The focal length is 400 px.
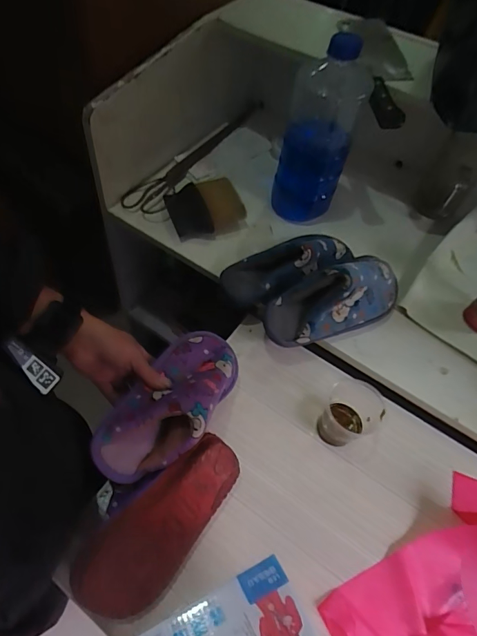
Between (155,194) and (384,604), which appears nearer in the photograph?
(384,604)

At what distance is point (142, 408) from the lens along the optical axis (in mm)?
421

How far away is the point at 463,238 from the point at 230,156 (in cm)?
42.9

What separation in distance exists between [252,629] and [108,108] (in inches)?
25.33

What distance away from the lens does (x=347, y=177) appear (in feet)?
2.71

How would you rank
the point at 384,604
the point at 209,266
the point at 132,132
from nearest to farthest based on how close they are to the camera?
the point at 384,604
the point at 209,266
the point at 132,132

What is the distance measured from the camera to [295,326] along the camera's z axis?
0.56 m

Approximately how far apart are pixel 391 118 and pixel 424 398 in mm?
369

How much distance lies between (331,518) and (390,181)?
2.104 feet

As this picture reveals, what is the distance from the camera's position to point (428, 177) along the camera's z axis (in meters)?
0.76

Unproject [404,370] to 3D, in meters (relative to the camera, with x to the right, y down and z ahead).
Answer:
(0.219, 0.073, 0.566)

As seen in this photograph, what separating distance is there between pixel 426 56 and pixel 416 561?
69.5cm

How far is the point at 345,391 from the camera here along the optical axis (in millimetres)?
568

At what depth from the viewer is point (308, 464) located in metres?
0.52

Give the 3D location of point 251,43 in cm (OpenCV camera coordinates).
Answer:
(1.6, -44.5, 68.4)

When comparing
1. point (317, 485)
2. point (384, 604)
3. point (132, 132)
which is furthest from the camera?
point (132, 132)

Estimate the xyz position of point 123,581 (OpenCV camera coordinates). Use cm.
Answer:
(-11.6, 26.1, 37.7)

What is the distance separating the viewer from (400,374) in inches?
22.15

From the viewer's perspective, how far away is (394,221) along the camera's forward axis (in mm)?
734

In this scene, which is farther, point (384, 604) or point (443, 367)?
point (443, 367)

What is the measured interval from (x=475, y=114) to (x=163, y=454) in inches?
22.28

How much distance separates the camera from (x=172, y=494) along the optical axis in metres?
0.41
